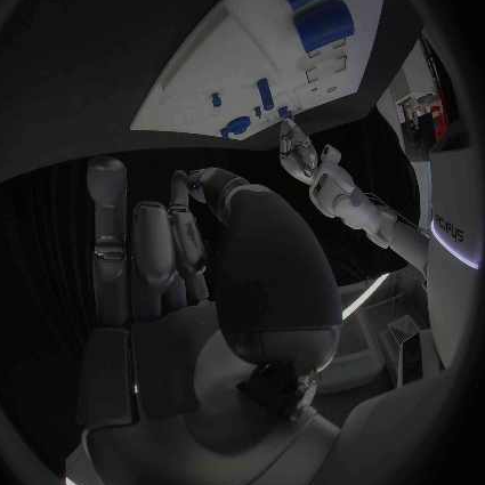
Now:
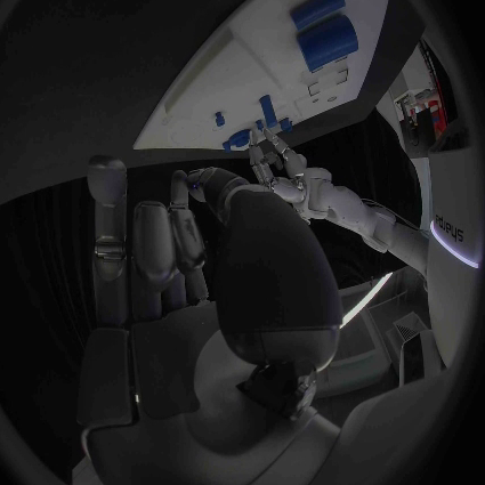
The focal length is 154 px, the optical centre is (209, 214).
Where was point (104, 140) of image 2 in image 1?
[101, 119]
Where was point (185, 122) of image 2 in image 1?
[182, 104]
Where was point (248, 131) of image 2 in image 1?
[246, 118]
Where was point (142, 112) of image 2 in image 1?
[139, 90]
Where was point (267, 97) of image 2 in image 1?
[265, 81]
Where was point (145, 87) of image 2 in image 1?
[142, 64]
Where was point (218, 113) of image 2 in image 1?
[215, 94]
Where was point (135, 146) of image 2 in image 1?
[132, 127]
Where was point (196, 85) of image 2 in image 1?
[193, 62]
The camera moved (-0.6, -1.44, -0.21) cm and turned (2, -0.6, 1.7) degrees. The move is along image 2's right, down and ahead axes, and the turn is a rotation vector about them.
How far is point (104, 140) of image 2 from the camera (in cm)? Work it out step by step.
Same point in image 1: (101, 119)
Lens distortion: too large to triangulate
Depth ~ 18.4 cm
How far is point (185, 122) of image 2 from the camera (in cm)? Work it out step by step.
Same point in image 1: (182, 104)
Lens distortion: too large to triangulate
Depth ~ 22.2 cm
